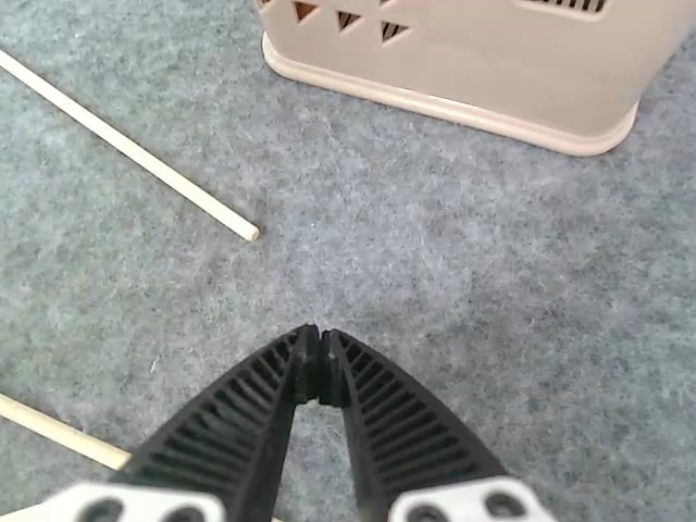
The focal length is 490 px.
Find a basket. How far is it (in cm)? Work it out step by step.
Pixel: (457, 60)
Endpoints: (289, 78), (651, 78)
Span in pixels = 651 - 289 = 362 px
Real span ≈ 12.7 cm
Distance from the camera = focal length * real span / span in pixels = 490 * 12.7 / 362 = 17.2 cm
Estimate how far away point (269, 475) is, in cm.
8.8
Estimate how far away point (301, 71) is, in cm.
19.4
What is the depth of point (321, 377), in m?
0.124
